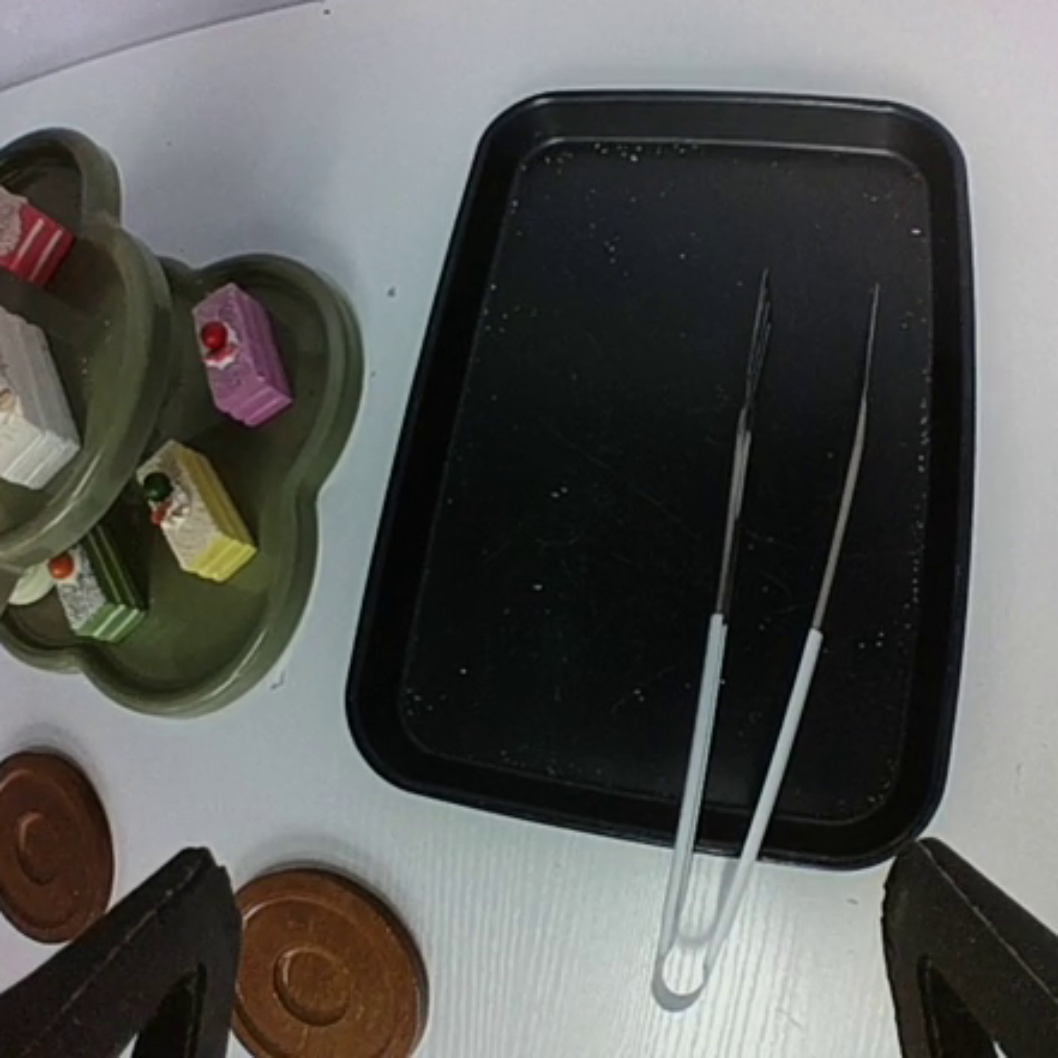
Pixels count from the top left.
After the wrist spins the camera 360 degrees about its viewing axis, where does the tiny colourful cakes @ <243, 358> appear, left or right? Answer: left
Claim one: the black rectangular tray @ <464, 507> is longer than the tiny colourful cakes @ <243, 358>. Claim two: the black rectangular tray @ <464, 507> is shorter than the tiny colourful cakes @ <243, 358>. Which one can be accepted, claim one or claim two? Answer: claim one
